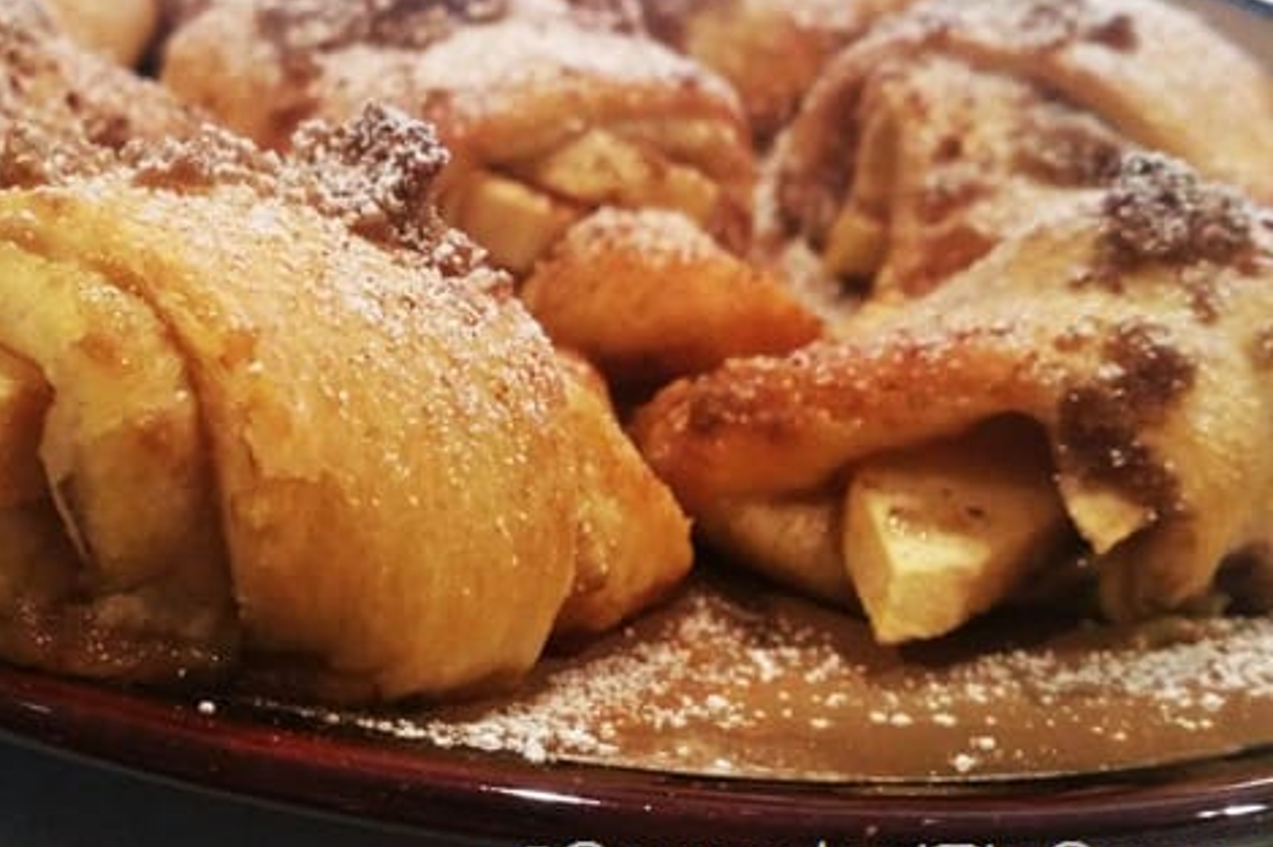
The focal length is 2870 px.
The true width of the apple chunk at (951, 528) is 1.8 cm.
